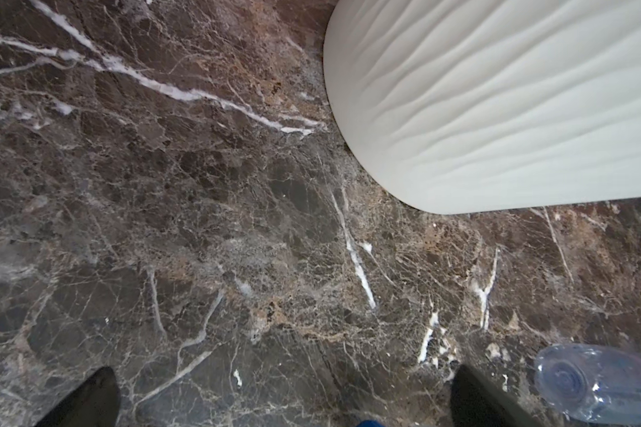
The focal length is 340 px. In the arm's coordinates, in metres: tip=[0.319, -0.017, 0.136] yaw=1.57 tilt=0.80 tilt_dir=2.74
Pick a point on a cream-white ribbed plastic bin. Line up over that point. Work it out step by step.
Cream-white ribbed plastic bin: at (541, 56)
Going straight down, the gripper lands at: (201, 331)
Offset right in the picture ~ 0.102 m
Offset up in the picture ~ 0.107 m
Picture right, in the arm's axes = (cos(yaw), sin(yaw)) = (cos(1.57), sin(1.57)) = (0.001, 1.000)
Picture up, in the arm's axes = (-sin(yaw), cos(yaw)) = (-1.000, 0.001)
Move = offset right * picture right + offset up * picture up = 0.102 * (0.001, 1.000) + 0.107 * (-1.000, 0.001) = (-0.107, 0.102) m
New position = tip + move = (0.319, -0.017) + (-0.107, 0.102) = (0.212, 0.085) m
Length of the move = sqrt((-0.107)**2 + 0.102**2) = 0.148 m
Lined up before moving (within 0.02 m)? 0.148 >= 0.02, so no
